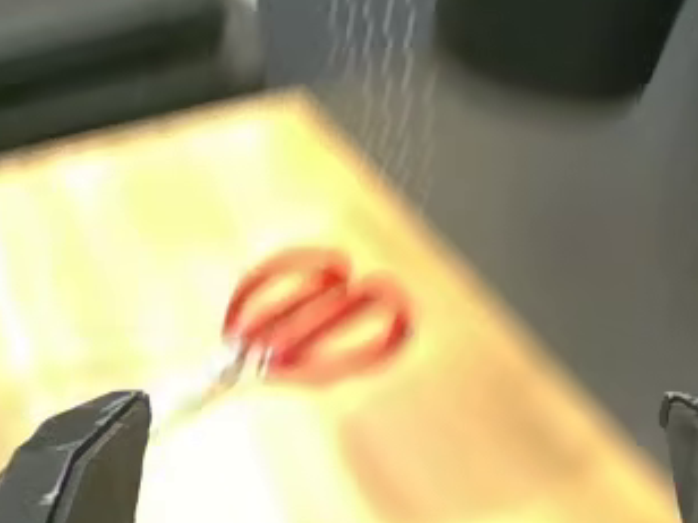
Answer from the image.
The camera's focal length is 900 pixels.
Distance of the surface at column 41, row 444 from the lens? 10.2 cm
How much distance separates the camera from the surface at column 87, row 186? 58.0 cm
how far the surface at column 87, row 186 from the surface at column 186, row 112 37.9 cm
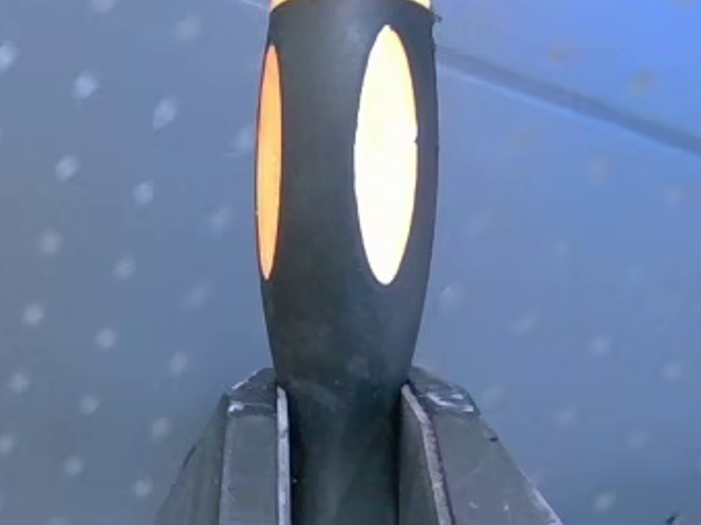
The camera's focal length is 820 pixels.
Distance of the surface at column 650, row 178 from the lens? 24.3 cm
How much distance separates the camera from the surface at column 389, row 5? 11.3 cm
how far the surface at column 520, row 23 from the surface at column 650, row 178 5.8 cm
